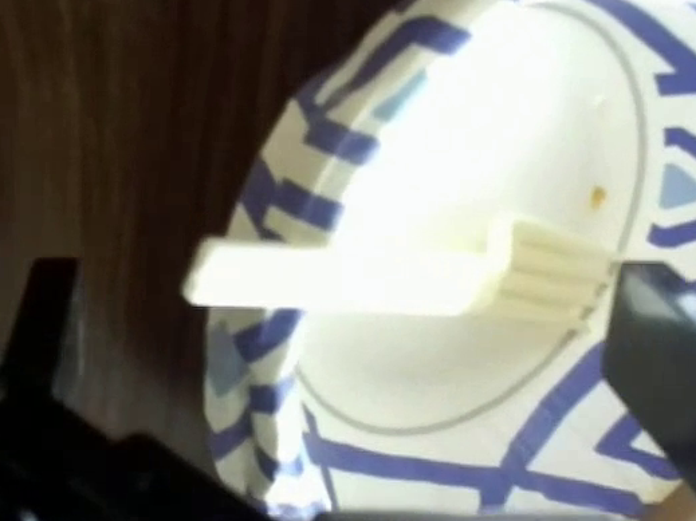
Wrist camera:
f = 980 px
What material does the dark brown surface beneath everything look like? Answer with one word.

Wood

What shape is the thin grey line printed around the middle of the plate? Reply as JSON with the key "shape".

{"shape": "round"}

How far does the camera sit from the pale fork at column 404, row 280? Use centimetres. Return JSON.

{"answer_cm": 16.7}

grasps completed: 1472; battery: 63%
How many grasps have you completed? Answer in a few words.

1472 grasps

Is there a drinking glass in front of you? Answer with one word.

No

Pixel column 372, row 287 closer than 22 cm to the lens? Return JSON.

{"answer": true}

